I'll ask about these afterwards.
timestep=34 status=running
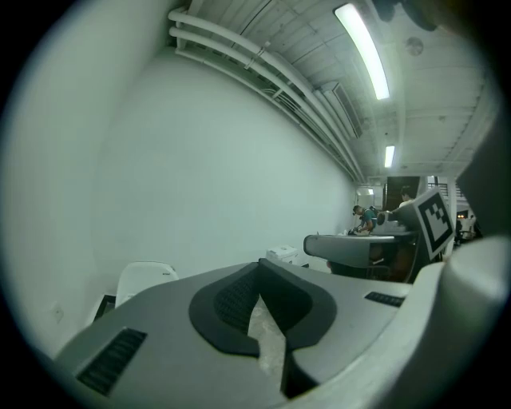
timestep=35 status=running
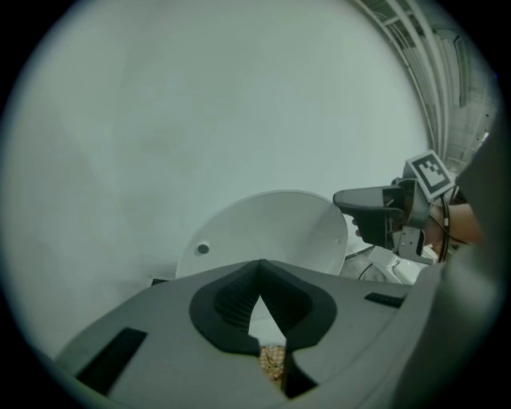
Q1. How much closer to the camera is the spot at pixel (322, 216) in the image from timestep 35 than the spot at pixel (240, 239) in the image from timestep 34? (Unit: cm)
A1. 96.6 centimeters

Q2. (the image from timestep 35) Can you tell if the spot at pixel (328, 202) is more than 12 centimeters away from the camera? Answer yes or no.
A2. yes

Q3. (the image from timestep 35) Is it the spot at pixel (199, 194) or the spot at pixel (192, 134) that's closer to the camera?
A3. the spot at pixel (192, 134)

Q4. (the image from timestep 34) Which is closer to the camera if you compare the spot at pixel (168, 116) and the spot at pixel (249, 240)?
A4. the spot at pixel (168, 116)

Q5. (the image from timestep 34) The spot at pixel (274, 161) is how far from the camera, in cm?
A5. approximately 131.0 centimeters

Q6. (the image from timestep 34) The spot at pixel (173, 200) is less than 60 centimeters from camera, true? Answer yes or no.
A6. no

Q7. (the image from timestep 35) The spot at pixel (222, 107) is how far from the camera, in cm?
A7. approximately 32.1 centimeters

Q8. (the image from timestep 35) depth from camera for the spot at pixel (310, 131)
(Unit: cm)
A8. approximately 41.4 centimeters

